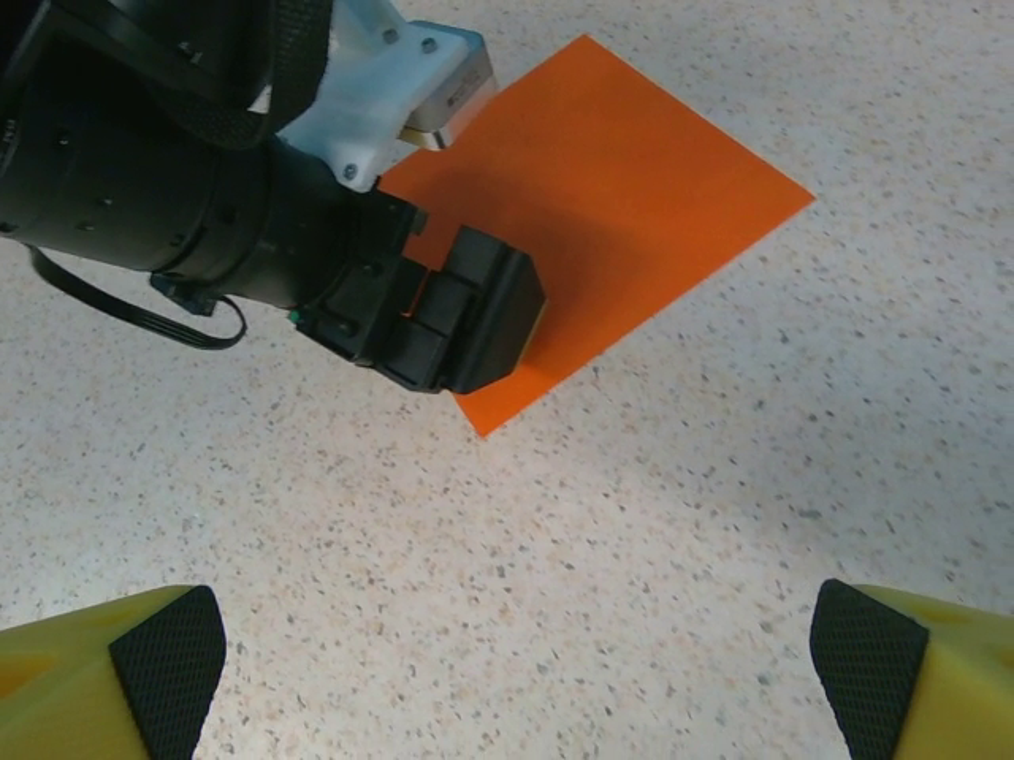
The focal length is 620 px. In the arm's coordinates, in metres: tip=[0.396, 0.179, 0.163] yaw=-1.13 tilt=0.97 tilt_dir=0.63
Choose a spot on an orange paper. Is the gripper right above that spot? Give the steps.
Orange paper: pixel (587, 167)
Where the gripper would land: (632, 673)
Error right in the picture ~ 0.001 m
Error up in the picture ~ 0.247 m
Picture right, in the arm's axes = (cos(yaw), sin(yaw)) = (cos(-1.13), sin(-1.13)) = (0.427, -0.904)
Picture up, in the arm's axes = (-sin(yaw), cos(yaw)) = (0.904, 0.427)
Move = error right * picture right + error up * picture up = 0.001 * (0.427, -0.904) + 0.247 * (0.904, 0.427) = (0.224, 0.105) m
Target = tip + move = (0.396, 0.179) + (0.224, 0.105) = (0.620, 0.284) m
Distance to move = sqrt(0.224**2 + 0.105**2) = 0.247 m
Lined up (within 0.02 m)? 0.247 >= 0.02, so no
